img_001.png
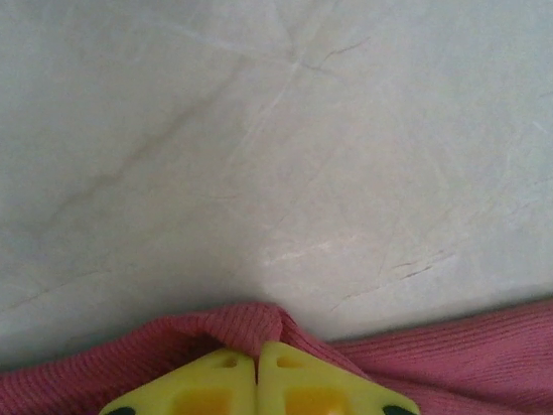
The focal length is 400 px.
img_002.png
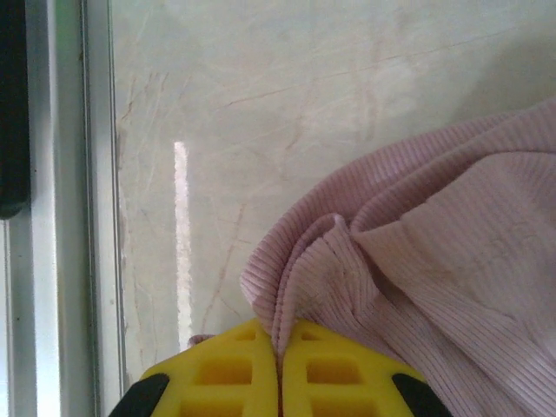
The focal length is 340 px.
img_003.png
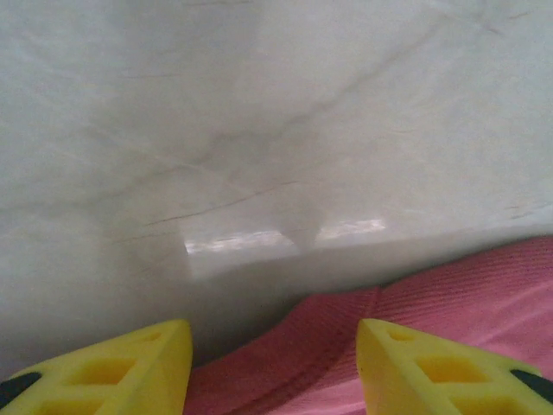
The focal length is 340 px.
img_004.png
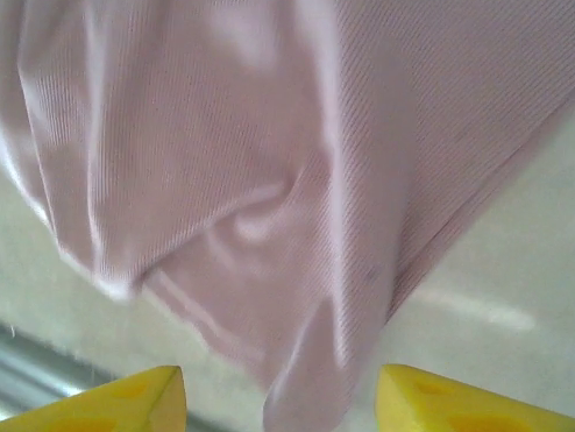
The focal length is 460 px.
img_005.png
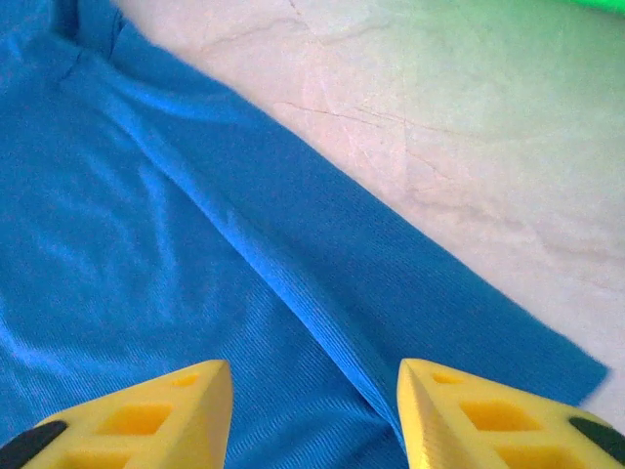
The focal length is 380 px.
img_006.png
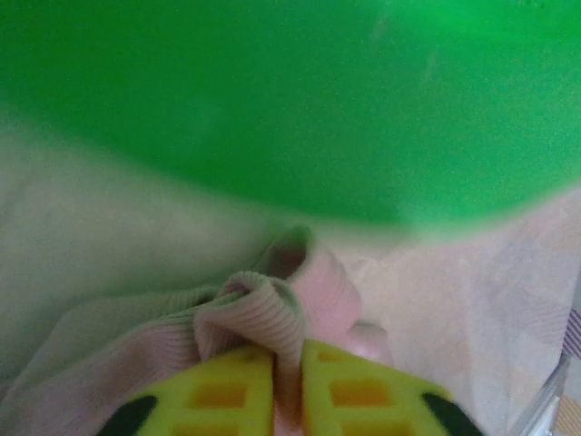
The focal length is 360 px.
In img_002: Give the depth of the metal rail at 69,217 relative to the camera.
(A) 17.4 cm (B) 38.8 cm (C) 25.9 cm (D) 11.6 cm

(D)

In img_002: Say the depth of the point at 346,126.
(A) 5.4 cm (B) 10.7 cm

(B)

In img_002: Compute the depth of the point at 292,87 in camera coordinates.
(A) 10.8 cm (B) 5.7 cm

(A)

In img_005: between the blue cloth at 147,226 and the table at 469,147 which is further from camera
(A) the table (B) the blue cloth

(B)

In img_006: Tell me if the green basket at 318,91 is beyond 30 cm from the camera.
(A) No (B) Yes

(A)

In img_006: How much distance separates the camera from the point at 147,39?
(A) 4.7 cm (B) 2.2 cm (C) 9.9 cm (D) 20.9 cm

(C)

